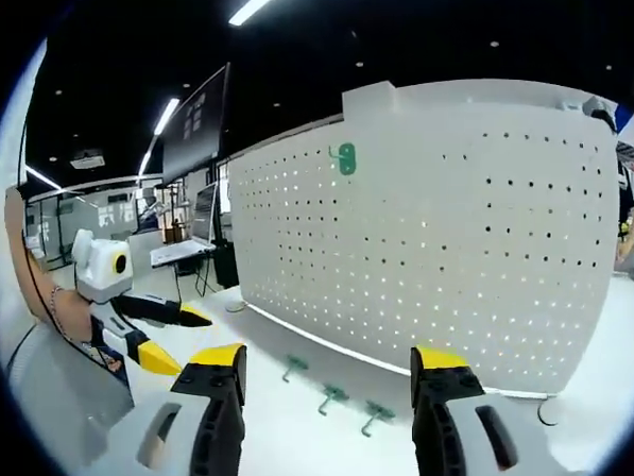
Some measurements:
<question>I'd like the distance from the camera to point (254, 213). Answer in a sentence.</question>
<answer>From the viewpoint of this photo, point (254, 213) is 46 cm away.</answer>
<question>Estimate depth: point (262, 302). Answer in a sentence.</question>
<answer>The depth of point (262, 302) is 50 cm.</answer>
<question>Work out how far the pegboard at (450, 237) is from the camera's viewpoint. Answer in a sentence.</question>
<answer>In this image, the depth of the pegboard at (450, 237) is roughly 22 cm.</answer>
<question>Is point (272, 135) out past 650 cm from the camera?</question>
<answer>No.</answer>
